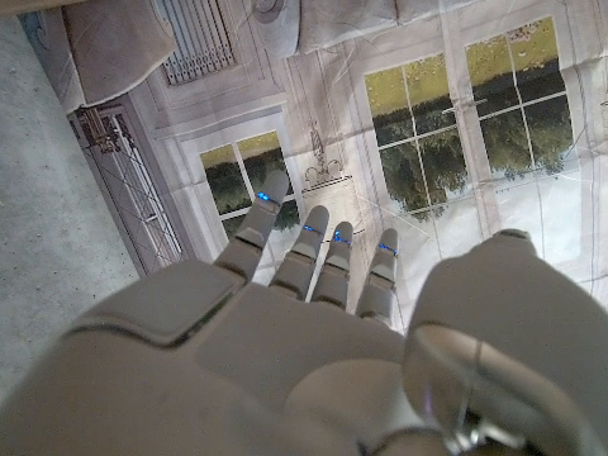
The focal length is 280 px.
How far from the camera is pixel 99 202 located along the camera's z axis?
75.2 cm

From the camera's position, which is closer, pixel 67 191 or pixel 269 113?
pixel 269 113

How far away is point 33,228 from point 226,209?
1.087 feet

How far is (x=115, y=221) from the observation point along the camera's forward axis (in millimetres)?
642

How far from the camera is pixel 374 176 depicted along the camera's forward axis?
553 mm

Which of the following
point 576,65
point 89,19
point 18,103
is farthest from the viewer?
point 18,103

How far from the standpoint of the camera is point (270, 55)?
0.554m

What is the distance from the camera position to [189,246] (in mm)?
654

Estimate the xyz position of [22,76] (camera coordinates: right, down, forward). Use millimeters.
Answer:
(-535, -269, 645)

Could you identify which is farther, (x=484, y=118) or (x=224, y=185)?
(x=224, y=185)

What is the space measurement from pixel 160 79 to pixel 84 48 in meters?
0.120

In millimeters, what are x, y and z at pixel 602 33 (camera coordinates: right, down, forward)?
(517, -314, 426)

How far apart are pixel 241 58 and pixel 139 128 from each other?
23.1 cm

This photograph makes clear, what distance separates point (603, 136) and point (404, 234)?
388mm

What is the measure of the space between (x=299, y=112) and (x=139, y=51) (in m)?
0.296

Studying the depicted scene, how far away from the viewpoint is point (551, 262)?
0.484m

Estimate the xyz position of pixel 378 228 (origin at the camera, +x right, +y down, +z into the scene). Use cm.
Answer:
(15.5, 0.1, 56.3)

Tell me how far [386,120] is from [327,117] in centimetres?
11.6

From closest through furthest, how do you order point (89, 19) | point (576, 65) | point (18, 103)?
point (576, 65) < point (89, 19) < point (18, 103)

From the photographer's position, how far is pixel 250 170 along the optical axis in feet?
1.979

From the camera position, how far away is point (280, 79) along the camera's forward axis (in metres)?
0.561

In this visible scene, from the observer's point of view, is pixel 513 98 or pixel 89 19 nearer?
pixel 513 98

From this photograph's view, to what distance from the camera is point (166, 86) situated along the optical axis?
58.9 centimetres
